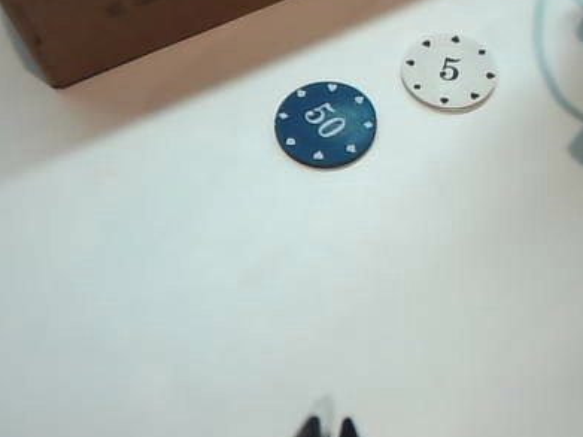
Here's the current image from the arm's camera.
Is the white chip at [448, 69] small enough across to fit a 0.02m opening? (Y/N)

N

